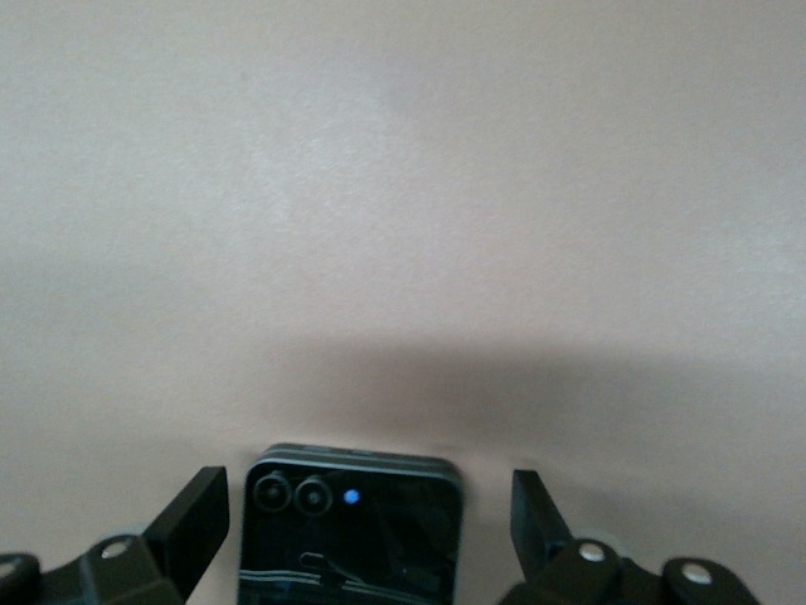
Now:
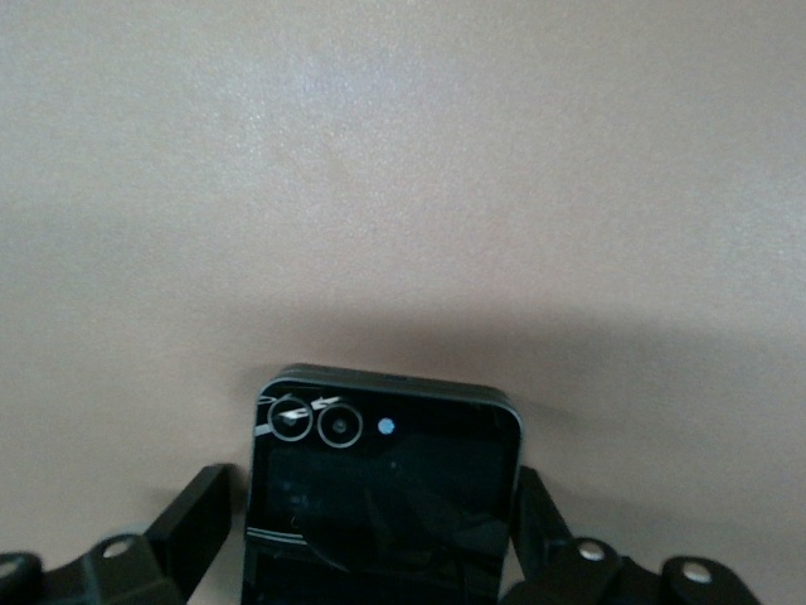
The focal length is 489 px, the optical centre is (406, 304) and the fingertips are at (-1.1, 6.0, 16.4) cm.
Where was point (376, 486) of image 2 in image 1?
[347, 540]
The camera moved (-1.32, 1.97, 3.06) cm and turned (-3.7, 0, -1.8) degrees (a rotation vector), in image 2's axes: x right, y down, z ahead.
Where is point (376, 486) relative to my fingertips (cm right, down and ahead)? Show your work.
In image 1: (347, 540)
Lens distortion: small
Without the rotation = (347, 540) rotated by (3.7, 0, 1.8) degrees = (342, 500)
Shift in x = 342 - 376 = -34 px
Pixels from centre = 342 - 406 = -64 px
Depth = (focal length × move right - pixels from centre × move ahead) / shift = (489 × (-1.32) - (-64) × 3.06) / (-34) = (-645.48 - (-195.84)) / (-34) = -449.64 / (-34) = 13.2 cm
Right of the camera = (x - centre x) × depth / focal length = (376 - 406) × 13.2 / 489 = -0.8 cm
Down from the camera = (y - centre y) × depth / focal length = (486 - 304) × 13.2 / 489 = 4.9 cm
Offset = (right, down, depth) - fingertips = (-0.8, 4.9, 13.2) - (-1.1, 6.0, 16.4) = (0.3, -1.1, -3.2) cm
If I closed now, would that point be between the fingertips? maybe
